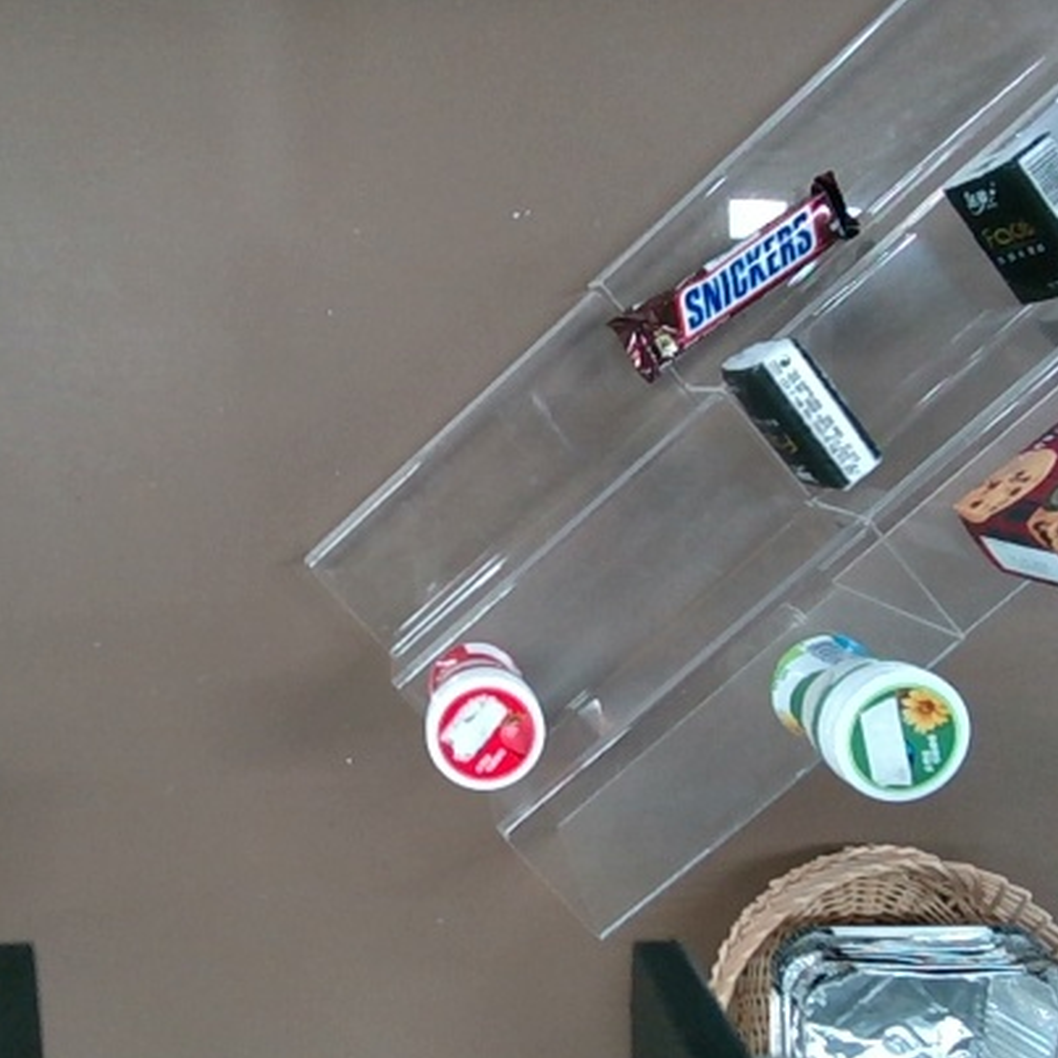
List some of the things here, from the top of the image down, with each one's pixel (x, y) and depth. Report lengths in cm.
1. chocolate candy bar: [662, 326]; 50.8 cm
2. chocolate candy bar: [794, 405]; 43.3 cm

